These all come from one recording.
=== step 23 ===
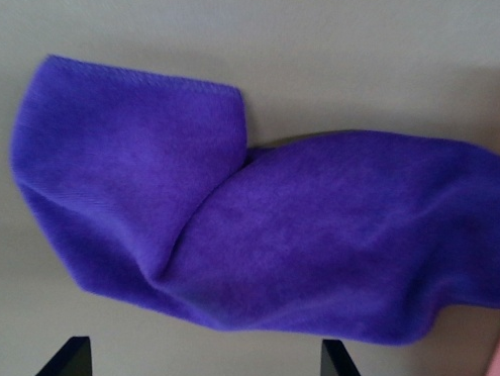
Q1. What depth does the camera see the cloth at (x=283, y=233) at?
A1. 8.5 inches

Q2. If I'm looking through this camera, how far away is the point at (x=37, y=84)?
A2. 7.5 inches

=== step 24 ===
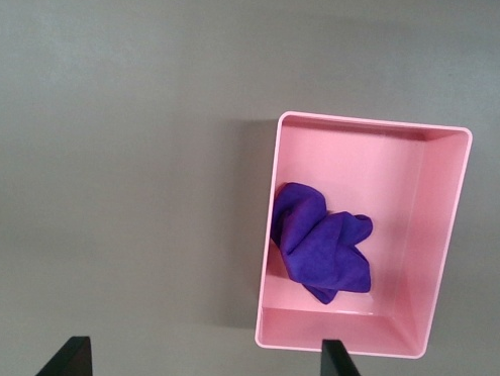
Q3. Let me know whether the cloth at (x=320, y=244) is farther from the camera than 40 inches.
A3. nope

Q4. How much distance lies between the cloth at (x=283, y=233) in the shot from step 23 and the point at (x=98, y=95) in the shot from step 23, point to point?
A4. 4.8 inches

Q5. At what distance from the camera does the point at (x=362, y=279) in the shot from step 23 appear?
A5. 9.4 inches

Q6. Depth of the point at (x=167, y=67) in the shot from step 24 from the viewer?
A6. 22.0 inches

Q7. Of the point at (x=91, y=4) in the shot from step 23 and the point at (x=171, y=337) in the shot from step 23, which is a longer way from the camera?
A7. the point at (x=171, y=337) in the shot from step 23

